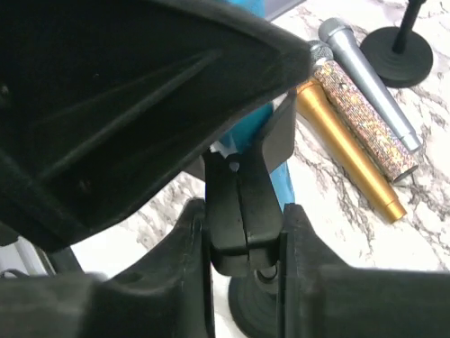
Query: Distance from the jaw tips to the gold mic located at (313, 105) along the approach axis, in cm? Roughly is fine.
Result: 27
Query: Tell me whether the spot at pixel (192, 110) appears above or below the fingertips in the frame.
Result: above
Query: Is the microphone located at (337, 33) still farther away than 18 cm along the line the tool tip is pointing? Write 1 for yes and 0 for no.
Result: 1
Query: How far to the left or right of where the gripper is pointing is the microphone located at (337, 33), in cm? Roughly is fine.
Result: 11 right
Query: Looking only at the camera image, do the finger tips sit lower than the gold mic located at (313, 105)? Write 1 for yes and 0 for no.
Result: 1
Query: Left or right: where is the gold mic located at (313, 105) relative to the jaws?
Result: right
